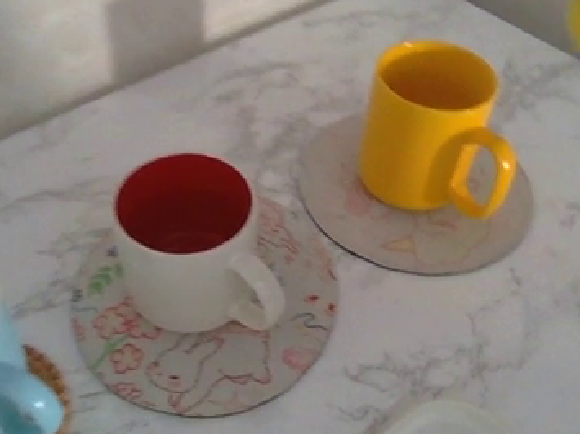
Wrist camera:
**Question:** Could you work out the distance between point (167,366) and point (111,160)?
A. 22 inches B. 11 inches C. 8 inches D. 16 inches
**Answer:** C. 8 inches

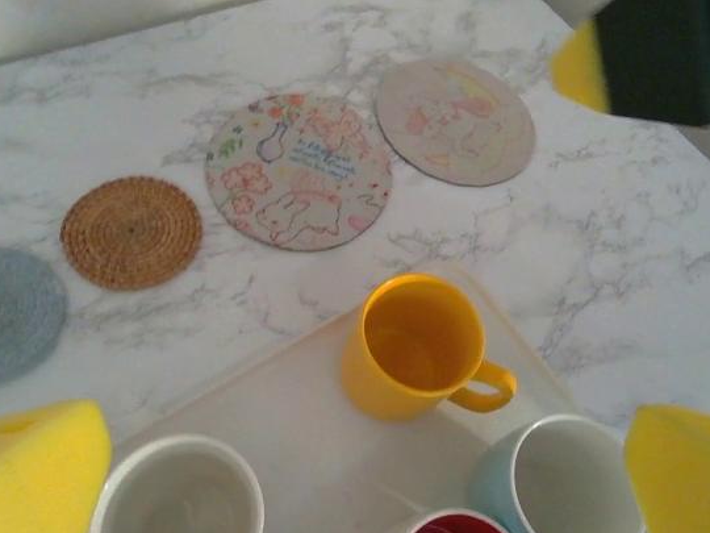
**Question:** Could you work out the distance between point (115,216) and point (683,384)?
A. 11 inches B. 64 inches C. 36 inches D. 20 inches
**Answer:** D. 20 inches

